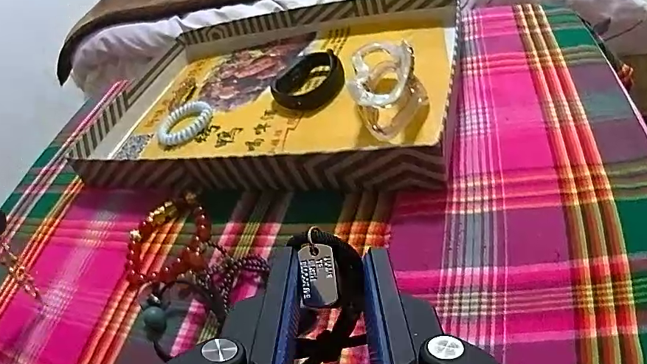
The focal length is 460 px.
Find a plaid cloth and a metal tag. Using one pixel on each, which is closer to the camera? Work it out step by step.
Plaid cloth: pixel (557, 253), depth ≈ 20.1 cm
Metal tag: pixel (315, 260), depth ≈ 11.8 cm
Depths: 11.8 < 20.1
Closer to the camera: metal tag
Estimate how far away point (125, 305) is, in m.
0.256
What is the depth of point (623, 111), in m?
0.258
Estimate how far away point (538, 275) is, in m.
0.195
